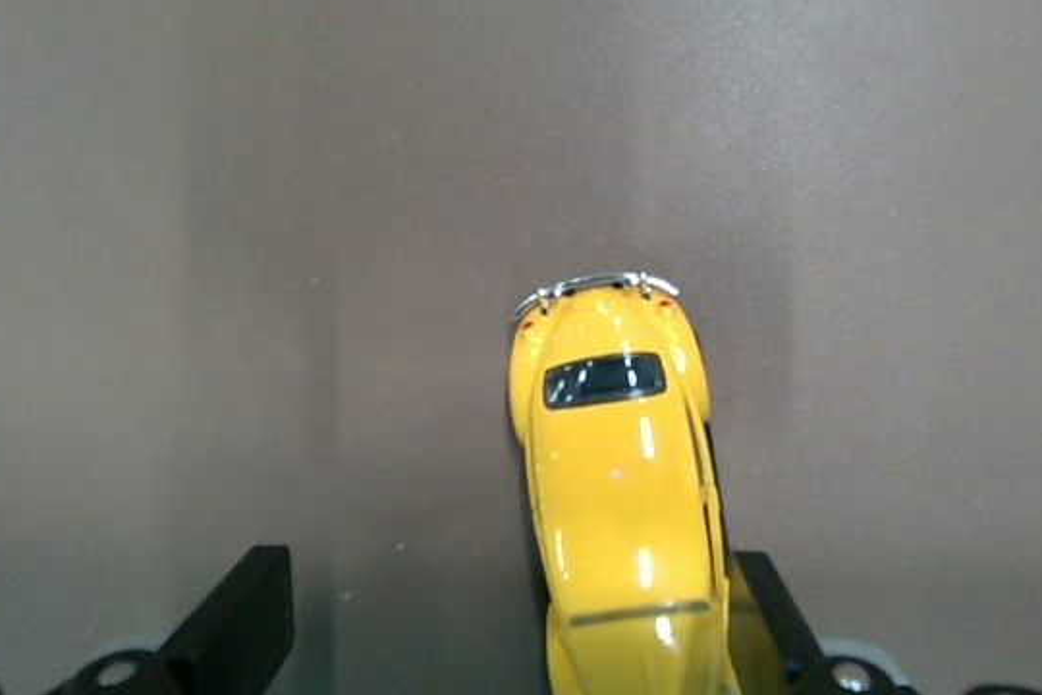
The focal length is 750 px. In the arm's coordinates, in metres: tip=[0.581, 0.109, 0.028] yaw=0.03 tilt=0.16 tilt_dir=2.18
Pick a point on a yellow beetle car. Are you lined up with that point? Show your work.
Yellow beetle car: pixel (610, 400)
Going straight down, the gripper lands at: (530, 535)
Gap right in the image ≈ 0.021 m
Gap up in the image ≈ 0.037 m
Image right, in the arm's axes = (cos(yaw), sin(yaw)) = (cos(0.03), sin(0.03)) = (1.000, 0.030)
Image up, in the arm's axes = (-sin(yaw), cos(yaw)) = (-0.030, 1.000)
Move = gap right × image right + gap up × image up = 0.021 × (1.000, 0.030) + 0.037 × (-0.030, 1.000) = (0.020, 0.038) m
New position = tip + move = (0.581, 0.109) + (0.020, 0.038) = (0.601, 0.147) m
Distance to move = √(0.020² + 0.038²) = 0.043 m
Lined up (within 0.02 m)? 0.043 ≥ 0.02, so no
